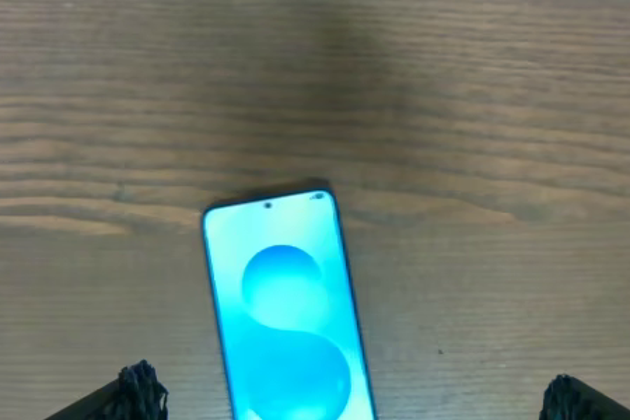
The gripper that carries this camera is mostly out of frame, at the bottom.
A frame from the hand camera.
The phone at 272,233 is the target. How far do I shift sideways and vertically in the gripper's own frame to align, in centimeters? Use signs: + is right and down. [-4.3, 3.3]
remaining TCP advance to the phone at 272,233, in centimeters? 15.3
